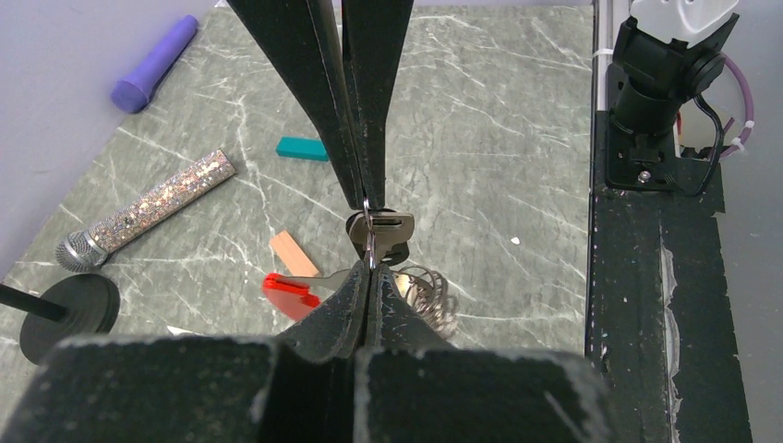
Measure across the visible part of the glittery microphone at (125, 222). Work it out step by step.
Actual size ≈ 22.9 cm
Opposite edges: (62, 266), (223, 154)
Apparent size = √((223 − 62)² + (266 − 154)²) = 196 px
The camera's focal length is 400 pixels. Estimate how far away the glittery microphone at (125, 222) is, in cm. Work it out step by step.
Depth = focal length × actual size / apparent size = 400 × 22.9 / 196 = 46.7 cm
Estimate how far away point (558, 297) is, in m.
0.39
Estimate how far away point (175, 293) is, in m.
0.47
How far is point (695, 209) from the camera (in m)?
0.41
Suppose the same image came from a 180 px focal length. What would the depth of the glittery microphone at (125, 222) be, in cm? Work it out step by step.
Depth = focal length × actual size / apparent size = 180 × 22.9 / 196 = 21.0 cm
